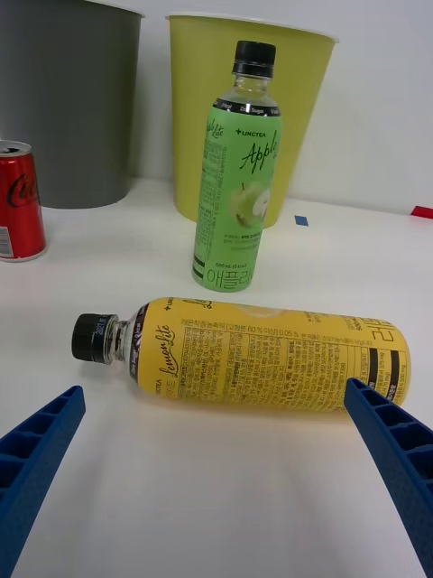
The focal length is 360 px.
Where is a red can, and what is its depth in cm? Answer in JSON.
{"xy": [17, 212], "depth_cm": 32.7}
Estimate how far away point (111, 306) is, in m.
0.313
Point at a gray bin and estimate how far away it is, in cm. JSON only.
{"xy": [68, 99], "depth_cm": 40.7}
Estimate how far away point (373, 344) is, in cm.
21.2
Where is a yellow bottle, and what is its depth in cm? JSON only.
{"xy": [262, 354], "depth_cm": 20.4}
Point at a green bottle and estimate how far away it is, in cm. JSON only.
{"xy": [235, 180], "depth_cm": 28.8}
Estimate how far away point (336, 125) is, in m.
0.570
